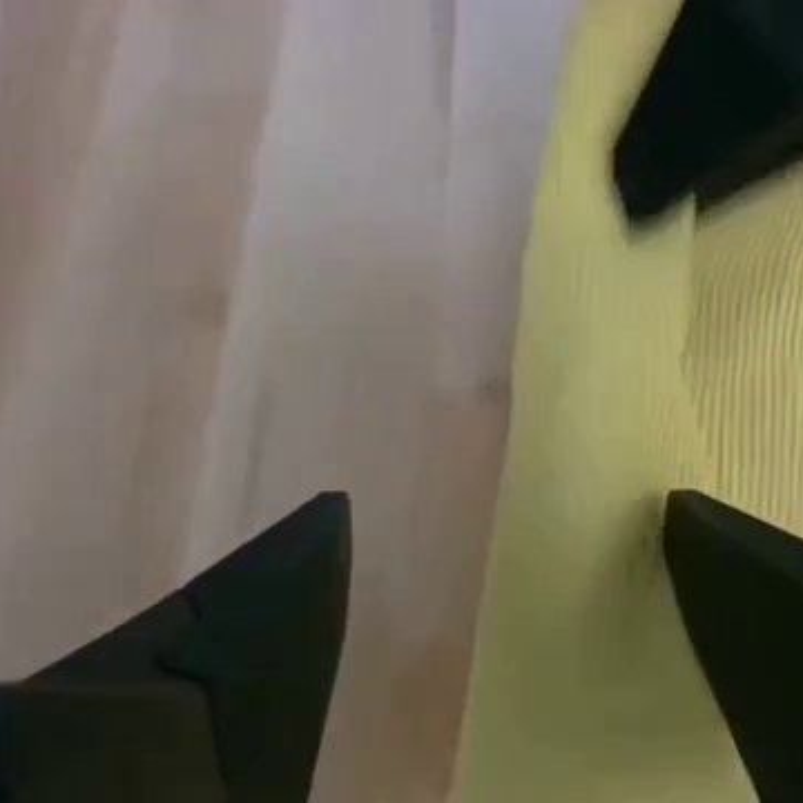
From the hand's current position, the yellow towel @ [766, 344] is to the right.
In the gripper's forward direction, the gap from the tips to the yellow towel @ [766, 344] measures 5.9 cm.
